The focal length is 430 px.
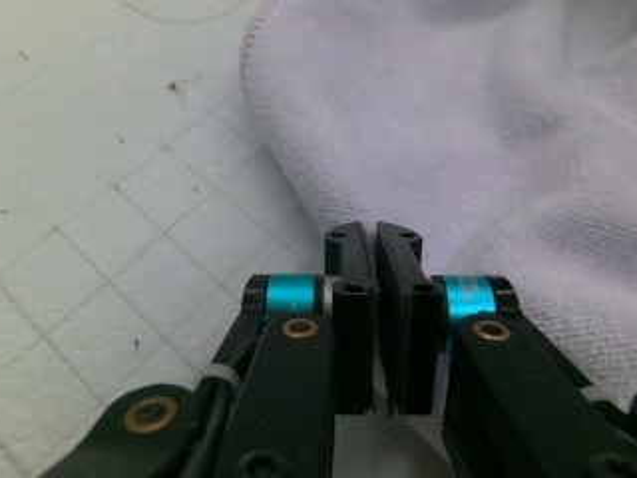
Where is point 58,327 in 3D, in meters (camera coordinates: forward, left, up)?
(0.112, 0.067, -0.023)

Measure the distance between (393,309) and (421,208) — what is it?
42mm

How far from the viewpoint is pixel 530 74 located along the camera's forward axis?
143 millimetres

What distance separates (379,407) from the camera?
94mm

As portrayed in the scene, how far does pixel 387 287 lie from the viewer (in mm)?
85

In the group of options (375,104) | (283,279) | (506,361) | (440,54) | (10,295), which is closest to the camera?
(506,361)

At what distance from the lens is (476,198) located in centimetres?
11.7

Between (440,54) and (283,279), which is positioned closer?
(283,279)

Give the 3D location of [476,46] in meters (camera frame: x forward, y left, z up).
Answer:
(0.161, -0.060, 0.072)

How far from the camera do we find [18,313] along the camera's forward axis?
0.113 m

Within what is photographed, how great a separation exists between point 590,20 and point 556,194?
0.106 m

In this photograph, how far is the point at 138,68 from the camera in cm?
15.5

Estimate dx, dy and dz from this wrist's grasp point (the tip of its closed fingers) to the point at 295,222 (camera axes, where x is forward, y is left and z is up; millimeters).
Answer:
(9, 18, 12)

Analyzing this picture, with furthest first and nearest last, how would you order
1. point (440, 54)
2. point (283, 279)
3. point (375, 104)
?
point (440, 54), point (375, 104), point (283, 279)

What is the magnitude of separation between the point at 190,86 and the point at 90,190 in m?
0.050

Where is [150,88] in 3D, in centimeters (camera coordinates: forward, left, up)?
(15.0, 5.8, 5.2)

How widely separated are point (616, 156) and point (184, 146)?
12.8cm

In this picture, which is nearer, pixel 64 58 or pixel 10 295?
pixel 10 295

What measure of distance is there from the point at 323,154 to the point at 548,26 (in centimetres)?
11.5

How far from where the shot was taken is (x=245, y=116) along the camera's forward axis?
0.146 m

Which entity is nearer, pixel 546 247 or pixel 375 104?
pixel 546 247

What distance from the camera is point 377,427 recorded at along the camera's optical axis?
0.100 metres

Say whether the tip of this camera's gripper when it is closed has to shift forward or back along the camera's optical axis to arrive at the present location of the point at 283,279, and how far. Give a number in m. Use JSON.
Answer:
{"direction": "back", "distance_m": 0.029}

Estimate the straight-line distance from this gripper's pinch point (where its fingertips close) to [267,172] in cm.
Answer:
4.5

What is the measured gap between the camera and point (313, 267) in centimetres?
11.0

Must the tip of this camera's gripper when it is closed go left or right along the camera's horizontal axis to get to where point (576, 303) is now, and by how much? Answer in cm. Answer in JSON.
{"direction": "right", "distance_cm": 4.3}

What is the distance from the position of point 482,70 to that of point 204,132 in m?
0.100
